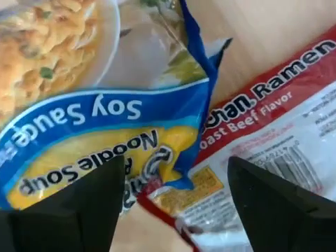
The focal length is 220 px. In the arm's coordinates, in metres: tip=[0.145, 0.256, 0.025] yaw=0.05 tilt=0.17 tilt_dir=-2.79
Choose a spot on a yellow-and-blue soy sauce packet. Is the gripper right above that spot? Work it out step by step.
Yellow-and-blue soy sauce packet: at (84, 120)
Spot straight below the gripper: (179, 162)
Error right in the image: about -0.041 m
Error up in the image: about 0.024 m
Image right, in the arm's axes = (cos(yaw), sin(yaw)) = (cos(0.05), sin(0.05)) = (0.999, 0.050)
Image up, in the arm's axes = (-sin(yaw), cos(yaw)) = (-0.050, 0.999)
Move = error right * image right + error up * image up = -0.041 * (0.999, 0.050) + 0.024 * (-0.050, 0.999) = (-0.042, 0.022) m
Goal = tip + move = (0.145, 0.256) + (-0.042, 0.022) = (0.103, 0.278) m
Distance to move = sqrt((-0.042)^2 + 0.022^2) = 0.047 m
Lined up (within 0.02 m)? 0.047 >= 0.02, so no
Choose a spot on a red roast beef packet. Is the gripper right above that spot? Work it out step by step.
Red roast beef packet: at (293, 133)
Spot straight below the gripper: (179, 162)
Error right in the image: about 0.054 m
Error up in the image: about 0.014 m
Image right, in the arm's axes = (cos(yaw), sin(yaw)) = (cos(0.05), sin(0.05)) = (0.999, 0.050)
Image up, in the arm's axes = (-sin(yaw), cos(yaw)) = (-0.050, 0.999)
Move = error right * image right + error up * image up = 0.054 * (0.999, 0.050) + 0.014 * (-0.050, 0.999) = (0.053, 0.017) m
Goal = tip + move = (0.145, 0.256) + (0.053, 0.017) = (0.198, 0.273) m
Distance to move = sqrt(0.053^2 + 0.017^2) = 0.056 m
Lined up (within 0.02 m)? 0.056 >= 0.02, so no
